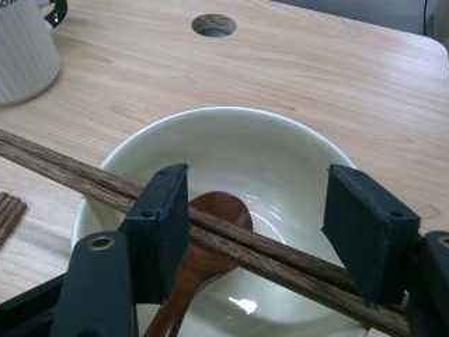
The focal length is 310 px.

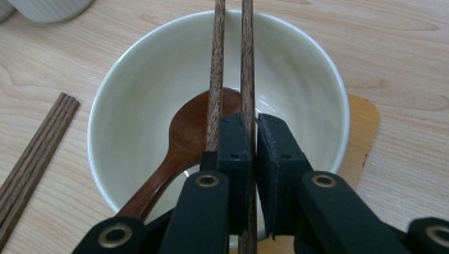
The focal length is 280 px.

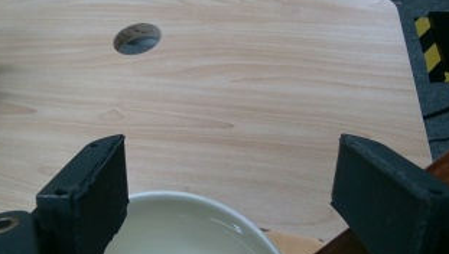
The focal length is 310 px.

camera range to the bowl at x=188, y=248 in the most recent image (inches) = 6.2
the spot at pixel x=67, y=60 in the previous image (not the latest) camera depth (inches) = 9.8
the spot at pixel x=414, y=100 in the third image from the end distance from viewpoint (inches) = 10.7
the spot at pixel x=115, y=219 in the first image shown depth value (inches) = 4.7
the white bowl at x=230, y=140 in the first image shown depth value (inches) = 6.5
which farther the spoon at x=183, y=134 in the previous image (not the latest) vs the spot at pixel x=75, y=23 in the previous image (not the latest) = spot at pixel x=75, y=23 in the previous image (not the latest)
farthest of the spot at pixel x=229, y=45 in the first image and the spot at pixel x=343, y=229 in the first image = spot at pixel x=229, y=45 in the first image
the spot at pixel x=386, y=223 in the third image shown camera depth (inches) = 3.0
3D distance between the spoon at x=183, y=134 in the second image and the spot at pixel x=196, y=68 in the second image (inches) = 1.9
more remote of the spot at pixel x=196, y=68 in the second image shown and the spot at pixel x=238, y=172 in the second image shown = spot at pixel x=196, y=68 in the second image shown
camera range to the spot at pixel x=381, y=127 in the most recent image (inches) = 9.2
